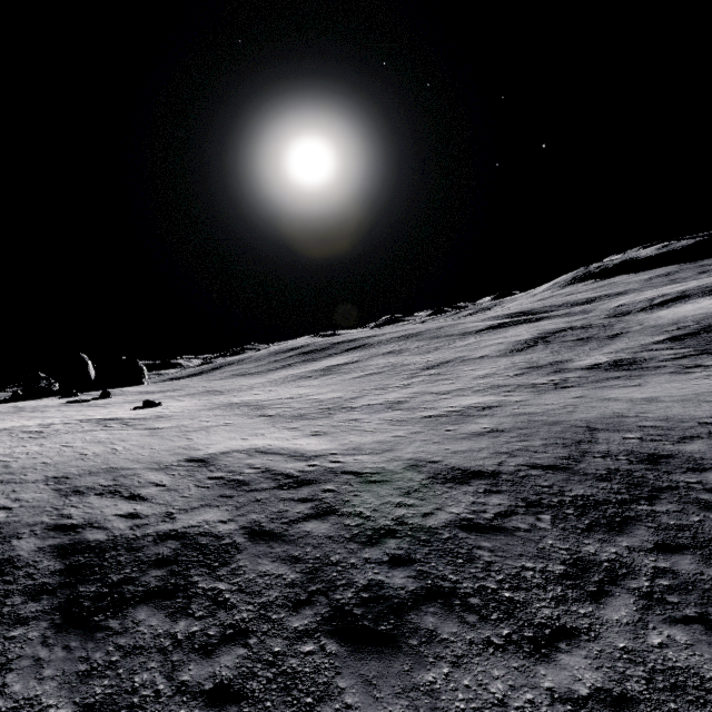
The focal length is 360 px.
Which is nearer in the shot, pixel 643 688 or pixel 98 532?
pixel 643 688

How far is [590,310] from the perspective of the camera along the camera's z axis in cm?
5700

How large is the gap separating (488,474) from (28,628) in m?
12.1

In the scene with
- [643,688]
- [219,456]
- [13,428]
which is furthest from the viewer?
[13,428]

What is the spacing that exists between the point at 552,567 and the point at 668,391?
569 inches

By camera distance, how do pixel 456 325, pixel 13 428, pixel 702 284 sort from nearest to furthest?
pixel 13 428 → pixel 702 284 → pixel 456 325

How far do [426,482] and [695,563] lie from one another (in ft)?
21.5

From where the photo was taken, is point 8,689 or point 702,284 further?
point 702,284

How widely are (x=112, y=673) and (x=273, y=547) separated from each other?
3.74m

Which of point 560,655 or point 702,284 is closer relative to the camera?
point 560,655

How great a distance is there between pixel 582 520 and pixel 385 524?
5.01 metres

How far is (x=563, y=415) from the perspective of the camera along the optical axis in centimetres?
1611

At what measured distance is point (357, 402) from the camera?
25.2m

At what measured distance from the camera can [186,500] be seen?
11.9 metres

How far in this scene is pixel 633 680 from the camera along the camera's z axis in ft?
17.6

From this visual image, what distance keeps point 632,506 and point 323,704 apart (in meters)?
8.64

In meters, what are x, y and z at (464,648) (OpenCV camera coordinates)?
(1.89, 5.09, 6.20)

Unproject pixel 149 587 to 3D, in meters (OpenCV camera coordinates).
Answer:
(-4.69, 5.27, 8.09)

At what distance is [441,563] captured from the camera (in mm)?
8164

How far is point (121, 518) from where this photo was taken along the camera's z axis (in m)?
10.8

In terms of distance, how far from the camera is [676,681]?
5.26 metres

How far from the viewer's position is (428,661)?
6.05 metres

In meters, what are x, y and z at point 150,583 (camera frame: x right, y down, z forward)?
(-4.75, 5.26, 8.23)
